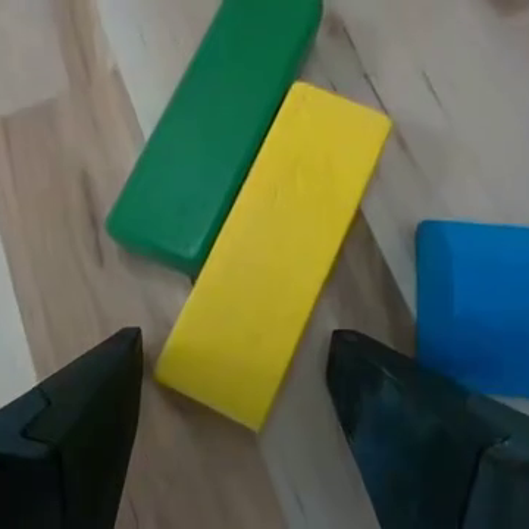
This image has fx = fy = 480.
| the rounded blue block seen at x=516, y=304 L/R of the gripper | right |
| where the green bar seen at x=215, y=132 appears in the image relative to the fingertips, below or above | above |
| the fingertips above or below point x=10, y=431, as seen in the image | above |
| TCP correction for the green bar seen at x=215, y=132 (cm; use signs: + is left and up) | (+0.7, +4.8) |
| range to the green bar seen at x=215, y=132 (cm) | 10.4 |
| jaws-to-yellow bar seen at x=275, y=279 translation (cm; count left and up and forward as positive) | (-0.5, +2.1, -0.9) |
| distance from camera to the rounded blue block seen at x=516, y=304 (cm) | 8.7 |
